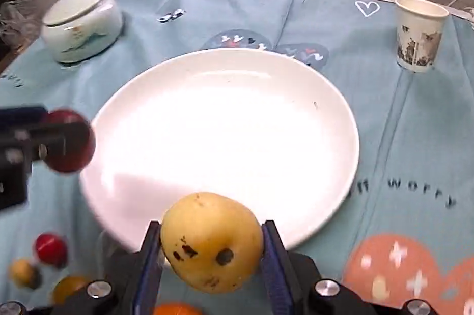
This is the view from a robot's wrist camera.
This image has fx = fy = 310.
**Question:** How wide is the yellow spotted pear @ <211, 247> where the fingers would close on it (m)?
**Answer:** roughly 0.034 meters

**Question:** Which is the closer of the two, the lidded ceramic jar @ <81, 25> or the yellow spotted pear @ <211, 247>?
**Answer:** the yellow spotted pear

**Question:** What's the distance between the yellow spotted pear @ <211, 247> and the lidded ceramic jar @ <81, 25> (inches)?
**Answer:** roughly 16.3 inches

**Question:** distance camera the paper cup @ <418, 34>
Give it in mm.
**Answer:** roughly 290 millimeters

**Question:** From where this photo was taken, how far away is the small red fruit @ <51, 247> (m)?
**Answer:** roughly 0.235 meters

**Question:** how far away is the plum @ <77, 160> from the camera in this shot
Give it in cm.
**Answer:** roughly 17.2 centimeters

